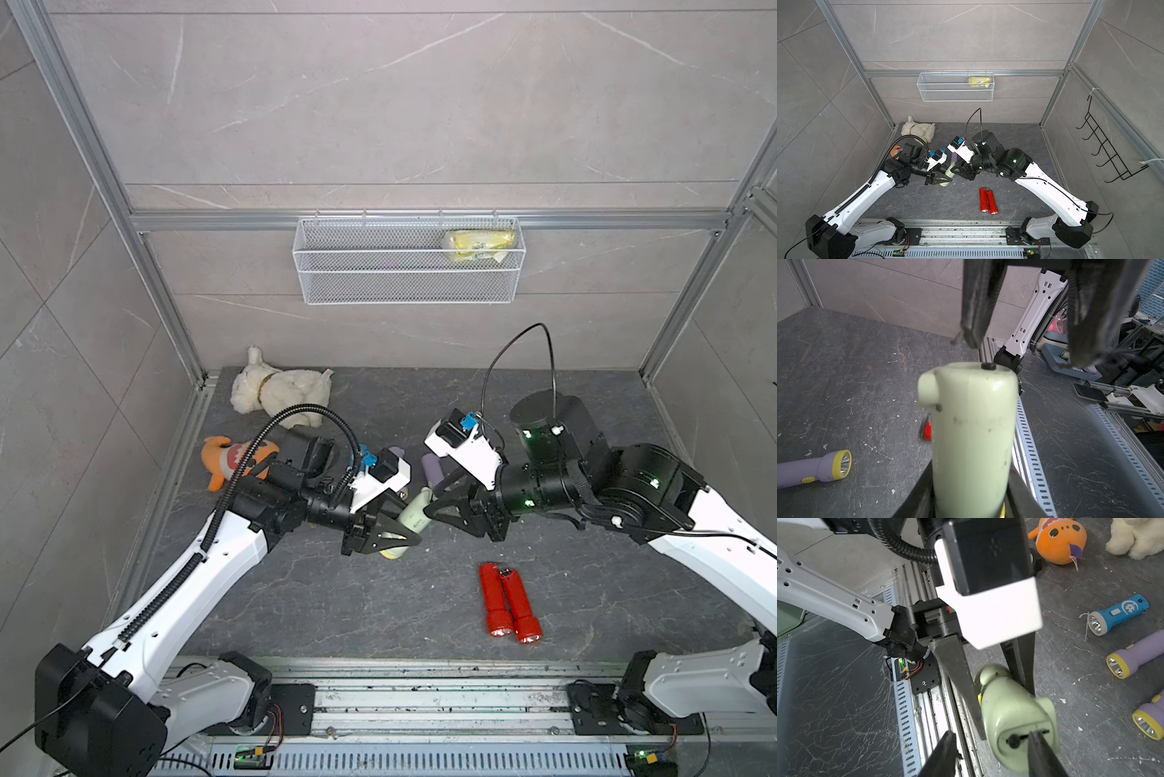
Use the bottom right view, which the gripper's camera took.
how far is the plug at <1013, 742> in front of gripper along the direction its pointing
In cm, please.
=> Roughly 0.9 centimetres ahead of the tips.
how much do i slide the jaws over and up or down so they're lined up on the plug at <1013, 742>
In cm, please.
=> That's 0.9 centimetres to the right and 1.4 centimetres down.
